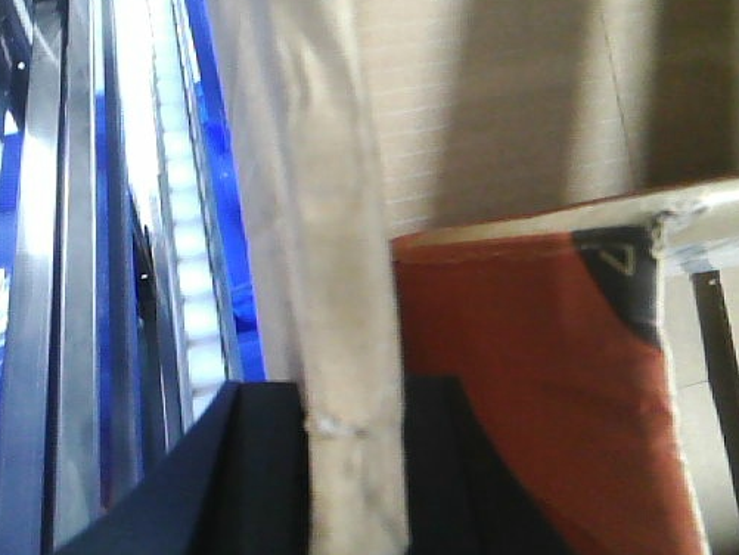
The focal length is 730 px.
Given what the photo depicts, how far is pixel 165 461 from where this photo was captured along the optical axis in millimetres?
89

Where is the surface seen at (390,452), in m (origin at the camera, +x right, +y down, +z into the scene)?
(0.002, 0.020, 0.085)

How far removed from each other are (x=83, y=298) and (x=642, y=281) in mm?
405

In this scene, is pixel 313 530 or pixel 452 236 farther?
pixel 452 236

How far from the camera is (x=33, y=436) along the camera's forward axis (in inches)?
15.91

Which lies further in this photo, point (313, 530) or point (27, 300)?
point (27, 300)

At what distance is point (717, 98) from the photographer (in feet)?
1.00

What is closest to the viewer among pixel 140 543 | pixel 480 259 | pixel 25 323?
pixel 140 543

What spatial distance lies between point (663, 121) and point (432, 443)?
253mm

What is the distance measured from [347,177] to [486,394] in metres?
0.09

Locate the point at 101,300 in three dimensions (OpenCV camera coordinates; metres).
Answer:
(-0.170, 0.015, 0.457)

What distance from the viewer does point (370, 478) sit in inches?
3.27

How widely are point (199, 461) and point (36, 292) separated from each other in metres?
0.42

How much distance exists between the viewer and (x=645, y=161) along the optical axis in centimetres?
29.6

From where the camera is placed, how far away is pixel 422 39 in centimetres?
28.6

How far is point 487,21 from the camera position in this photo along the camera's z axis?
0.29 meters

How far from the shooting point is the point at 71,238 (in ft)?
1.56

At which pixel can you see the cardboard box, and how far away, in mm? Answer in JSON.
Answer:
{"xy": [493, 73], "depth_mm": 290}
